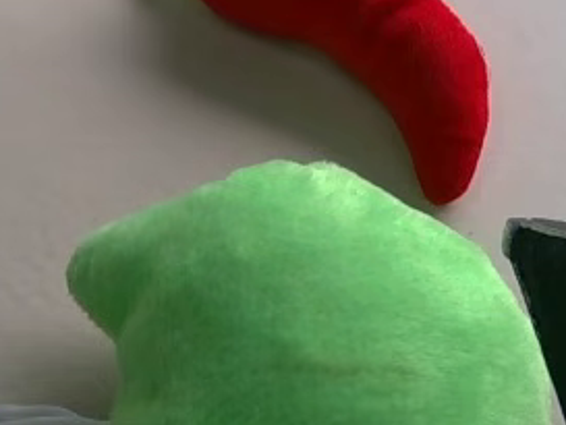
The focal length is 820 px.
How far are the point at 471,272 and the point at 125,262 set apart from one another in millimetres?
59

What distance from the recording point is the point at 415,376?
0.124 metres

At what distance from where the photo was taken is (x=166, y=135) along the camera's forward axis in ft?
0.697

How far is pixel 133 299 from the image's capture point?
140 mm

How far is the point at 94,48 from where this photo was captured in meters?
0.227

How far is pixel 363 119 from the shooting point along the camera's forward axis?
221mm

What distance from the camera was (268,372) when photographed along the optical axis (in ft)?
0.403

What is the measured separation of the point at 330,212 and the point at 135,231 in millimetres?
36

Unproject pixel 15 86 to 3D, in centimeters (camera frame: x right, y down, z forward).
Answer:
(-7.4, -3.5, 21.8)

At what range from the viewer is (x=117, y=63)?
225 mm

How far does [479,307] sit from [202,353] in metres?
0.045

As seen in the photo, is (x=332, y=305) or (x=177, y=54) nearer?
(x=332, y=305)

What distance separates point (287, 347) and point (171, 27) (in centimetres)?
13.6

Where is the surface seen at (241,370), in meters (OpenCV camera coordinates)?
(-0.006, 0.023, 0.124)

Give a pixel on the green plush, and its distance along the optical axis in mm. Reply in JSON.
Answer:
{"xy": [318, 378], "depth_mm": 122}

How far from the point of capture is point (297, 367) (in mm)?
123
